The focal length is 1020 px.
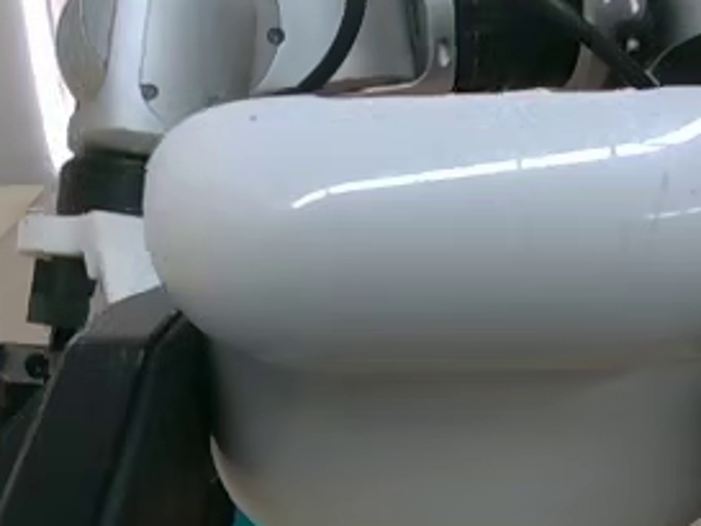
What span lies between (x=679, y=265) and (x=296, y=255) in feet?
0.092

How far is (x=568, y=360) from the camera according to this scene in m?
0.080

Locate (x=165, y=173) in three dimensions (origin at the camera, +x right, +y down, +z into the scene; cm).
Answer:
(-1.5, -0.7, 8.2)

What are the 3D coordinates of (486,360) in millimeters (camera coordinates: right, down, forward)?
(11, 8, 81)

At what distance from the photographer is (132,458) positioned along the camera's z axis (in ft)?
0.235

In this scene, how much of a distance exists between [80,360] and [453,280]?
30mm

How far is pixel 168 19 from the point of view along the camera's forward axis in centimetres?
26.3

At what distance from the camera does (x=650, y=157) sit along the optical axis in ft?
0.246

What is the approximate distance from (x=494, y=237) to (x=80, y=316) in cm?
22.6

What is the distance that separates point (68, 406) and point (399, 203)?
0.094ft

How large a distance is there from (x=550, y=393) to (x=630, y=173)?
0.073 feet

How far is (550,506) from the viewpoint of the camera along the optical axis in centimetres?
9.2

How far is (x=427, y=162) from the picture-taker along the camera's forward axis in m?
0.076

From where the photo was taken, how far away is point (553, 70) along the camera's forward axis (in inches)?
12.06

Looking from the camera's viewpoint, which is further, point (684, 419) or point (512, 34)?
point (512, 34)

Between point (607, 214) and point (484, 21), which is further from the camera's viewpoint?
point (484, 21)

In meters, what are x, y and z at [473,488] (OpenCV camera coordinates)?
(0.011, 0.021, 0.093)

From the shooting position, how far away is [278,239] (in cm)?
7.6

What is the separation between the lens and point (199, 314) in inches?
3.19

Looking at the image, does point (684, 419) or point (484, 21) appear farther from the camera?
point (484, 21)
